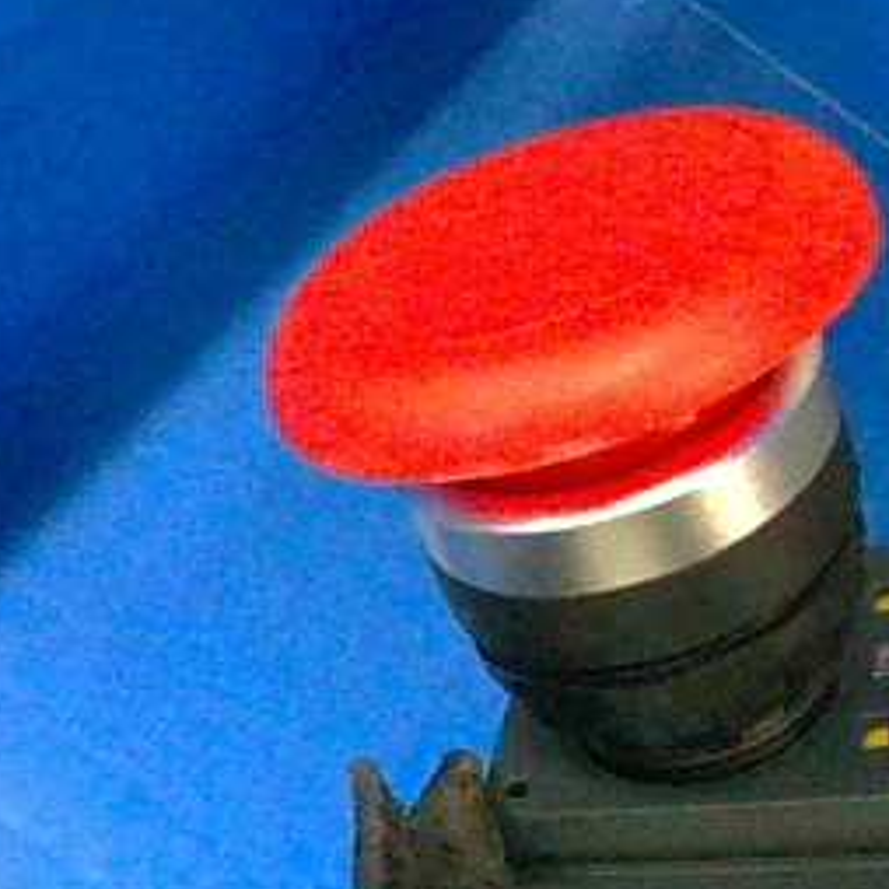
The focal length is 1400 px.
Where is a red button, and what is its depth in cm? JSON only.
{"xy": [582, 292], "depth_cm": 7.7}
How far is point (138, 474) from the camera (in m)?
0.344
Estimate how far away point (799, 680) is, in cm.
9.0
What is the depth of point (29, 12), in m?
0.231
